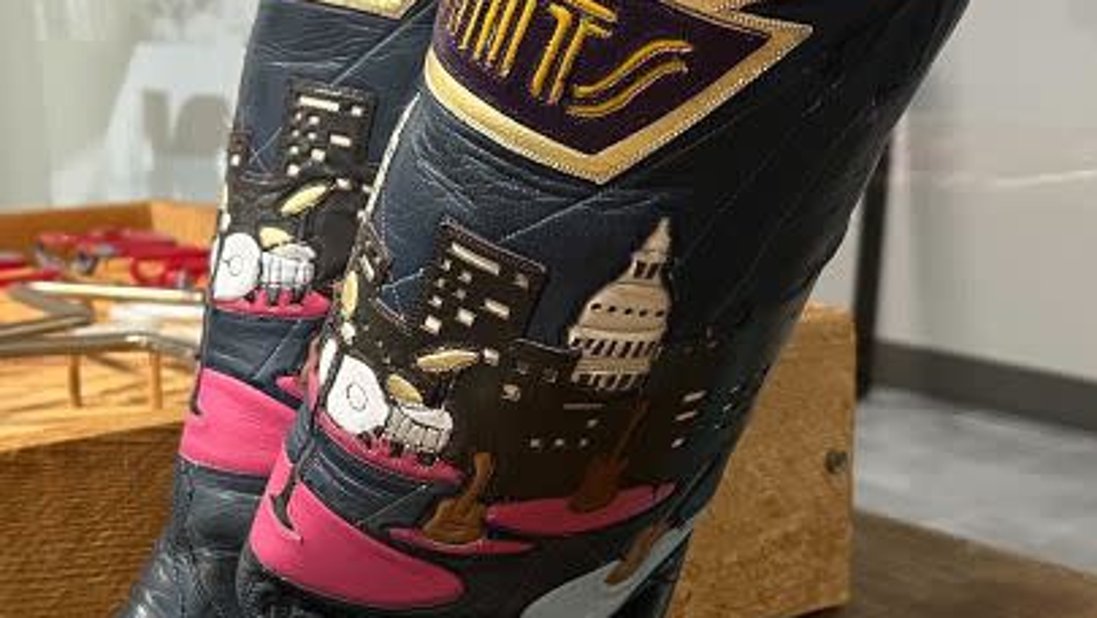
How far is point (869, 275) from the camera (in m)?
1.199
